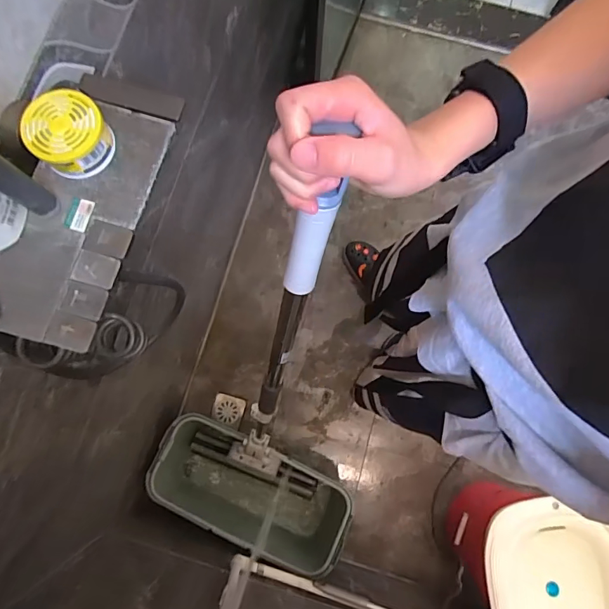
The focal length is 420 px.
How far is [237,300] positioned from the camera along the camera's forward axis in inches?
57.50

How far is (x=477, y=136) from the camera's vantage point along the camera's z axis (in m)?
0.295

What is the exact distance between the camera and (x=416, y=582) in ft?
4.127

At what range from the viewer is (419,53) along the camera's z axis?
1.654 meters

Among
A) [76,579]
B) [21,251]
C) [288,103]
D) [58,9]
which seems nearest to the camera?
[288,103]

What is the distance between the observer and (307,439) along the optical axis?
135.4 centimetres

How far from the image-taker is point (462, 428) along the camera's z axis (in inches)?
16.53

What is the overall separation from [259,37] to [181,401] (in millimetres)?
1032

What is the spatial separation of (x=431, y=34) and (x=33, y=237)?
181.8cm

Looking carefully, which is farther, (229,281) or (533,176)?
(229,281)

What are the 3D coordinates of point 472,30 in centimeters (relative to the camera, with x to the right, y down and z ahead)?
(68.2, -111.1, 171.3)

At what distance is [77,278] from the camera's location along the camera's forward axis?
382mm

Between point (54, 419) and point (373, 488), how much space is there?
100.0 centimetres

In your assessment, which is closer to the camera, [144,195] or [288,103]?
[288,103]

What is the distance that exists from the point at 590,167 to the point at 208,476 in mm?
1263

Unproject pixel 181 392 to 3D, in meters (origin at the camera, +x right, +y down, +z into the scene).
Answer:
(-0.384, 0.275, 1.322)

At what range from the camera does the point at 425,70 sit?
163.7 cm

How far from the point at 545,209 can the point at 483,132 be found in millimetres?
87

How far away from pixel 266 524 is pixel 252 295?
0.724m

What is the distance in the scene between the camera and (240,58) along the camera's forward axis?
103.6cm

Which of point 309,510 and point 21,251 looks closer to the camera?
point 21,251

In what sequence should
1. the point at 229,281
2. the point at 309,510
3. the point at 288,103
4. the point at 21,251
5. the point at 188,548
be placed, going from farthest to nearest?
the point at 229,281
the point at 309,510
the point at 188,548
the point at 21,251
the point at 288,103

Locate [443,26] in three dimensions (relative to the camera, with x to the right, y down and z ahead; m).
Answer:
(0.553, -1.109, 1.686)
